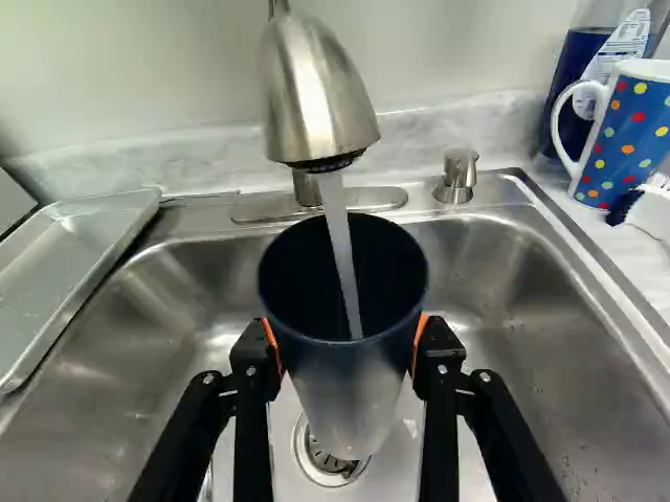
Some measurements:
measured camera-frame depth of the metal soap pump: 33 cm
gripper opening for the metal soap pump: 4 cm
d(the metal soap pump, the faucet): 29 cm
